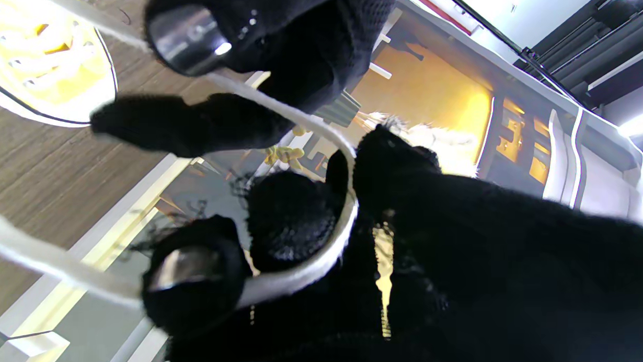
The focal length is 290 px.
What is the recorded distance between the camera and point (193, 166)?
1.598ft

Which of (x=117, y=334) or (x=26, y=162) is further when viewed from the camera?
(x=117, y=334)

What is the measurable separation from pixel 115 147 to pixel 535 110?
1.003 metres

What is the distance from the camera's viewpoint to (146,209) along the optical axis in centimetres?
43.8

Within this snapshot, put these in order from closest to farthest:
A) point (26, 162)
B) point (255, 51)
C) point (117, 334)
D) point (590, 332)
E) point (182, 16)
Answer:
point (590, 332)
point (182, 16)
point (255, 51)
point (26, 162)
point (117, 334)

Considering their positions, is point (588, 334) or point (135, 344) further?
point (135, 344)

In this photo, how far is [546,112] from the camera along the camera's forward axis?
0.825 meters

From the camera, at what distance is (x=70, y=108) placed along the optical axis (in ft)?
0.685

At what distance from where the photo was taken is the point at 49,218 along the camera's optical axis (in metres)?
0.339

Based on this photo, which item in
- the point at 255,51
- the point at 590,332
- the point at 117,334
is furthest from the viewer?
the point at 117,334

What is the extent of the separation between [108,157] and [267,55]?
344mm

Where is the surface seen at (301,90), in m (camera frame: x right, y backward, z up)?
(-0.008, -0.125, 0.039)

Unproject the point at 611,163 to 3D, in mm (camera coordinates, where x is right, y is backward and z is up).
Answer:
(836, -809, 51)

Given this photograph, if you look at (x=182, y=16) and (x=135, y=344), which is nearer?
(x=182, y=16)

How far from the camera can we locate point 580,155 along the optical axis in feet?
2.578

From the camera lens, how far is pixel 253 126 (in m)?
0.120

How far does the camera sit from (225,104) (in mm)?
119

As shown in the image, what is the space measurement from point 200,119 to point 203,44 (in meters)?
0.035

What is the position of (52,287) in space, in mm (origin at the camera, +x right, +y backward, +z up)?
(-345, -357, -136)

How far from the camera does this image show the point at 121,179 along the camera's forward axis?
1.338 ft

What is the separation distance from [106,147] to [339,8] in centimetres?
36.2

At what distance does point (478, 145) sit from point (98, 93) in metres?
0.737

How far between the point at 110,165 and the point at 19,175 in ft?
0.341
